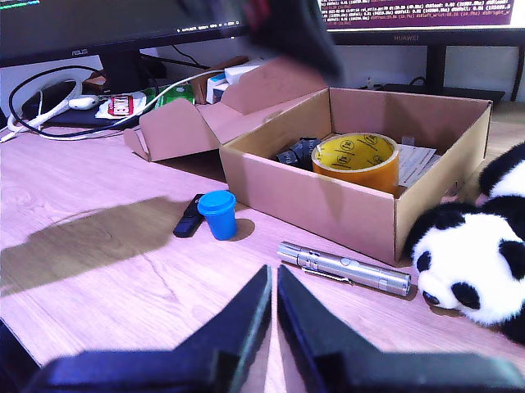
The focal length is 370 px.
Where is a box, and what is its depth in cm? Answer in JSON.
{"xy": [367, 220], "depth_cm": 29.7}
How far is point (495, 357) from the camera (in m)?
0.231
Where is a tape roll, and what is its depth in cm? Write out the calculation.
Location: (359, 159)
Opposite edges: (318, 145), (398, 167)
Apparent span = sqrt((398 - 318)^2 + (167 - 145)^2) = 83 px
Physical span ≈ 8.7 cm
Distance from the camera = focal length * physical span / apparent span = 370 * 8.7 / 83 = 38.8 cm
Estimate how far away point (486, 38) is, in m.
0.412
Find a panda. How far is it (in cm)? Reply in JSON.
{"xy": [465, 247], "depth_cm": 24.3}
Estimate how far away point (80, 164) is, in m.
0.600
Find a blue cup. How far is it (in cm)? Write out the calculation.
Location: (216, 205)
Opposite edges: (216, 191), (217, 239)
Apparent span = sqrt((217 - 216)^2 + (239 - 191)^2) = 48 px
Physical span ≈ 4.8 cm
Distance from the camera = focal length * physical span / apparent span = 370 * 4.8 / 48 = 37.0 cm
